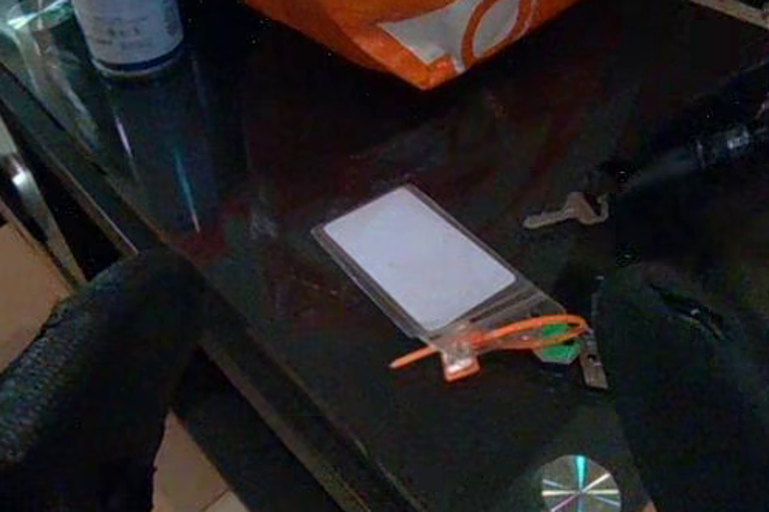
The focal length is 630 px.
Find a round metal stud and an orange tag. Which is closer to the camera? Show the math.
Round metal stud: pixel (581, 495), depth ≈ 23.2 cm
Orange tag: pixel (492, 337), depth ≈ 25.6 cm
Compare the depths: 23.2 < 25.6
Answer: round metal stud
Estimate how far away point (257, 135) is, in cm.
37.0
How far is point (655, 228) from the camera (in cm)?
31.0
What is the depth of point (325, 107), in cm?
38.2
